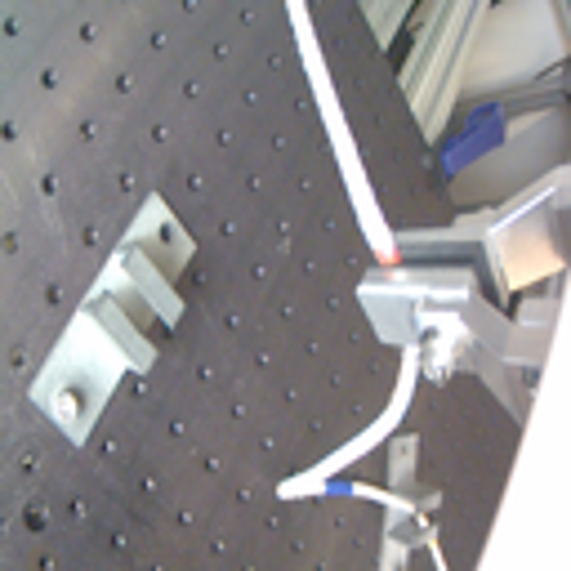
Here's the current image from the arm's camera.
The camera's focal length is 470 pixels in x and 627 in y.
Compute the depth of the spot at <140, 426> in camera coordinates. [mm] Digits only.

205

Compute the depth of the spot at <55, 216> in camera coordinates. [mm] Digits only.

182

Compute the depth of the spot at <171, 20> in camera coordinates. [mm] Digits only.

215

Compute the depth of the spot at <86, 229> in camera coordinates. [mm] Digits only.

191

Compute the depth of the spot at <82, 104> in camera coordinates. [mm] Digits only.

189

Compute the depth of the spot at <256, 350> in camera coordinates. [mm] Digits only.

245

